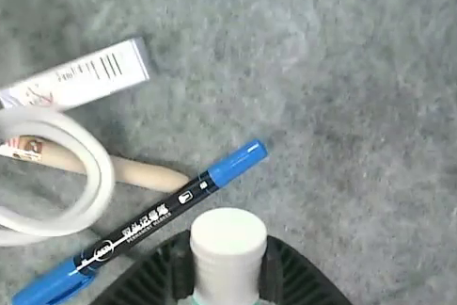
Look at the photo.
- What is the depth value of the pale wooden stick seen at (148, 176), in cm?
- 19.4 centimetres
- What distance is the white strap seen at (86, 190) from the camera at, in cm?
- 19.0 centimetres
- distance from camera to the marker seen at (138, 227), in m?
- 0.197 metres
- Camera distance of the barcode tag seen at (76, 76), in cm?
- 17.5 centimetres
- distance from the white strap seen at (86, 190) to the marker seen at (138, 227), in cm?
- 2.9 centimetres
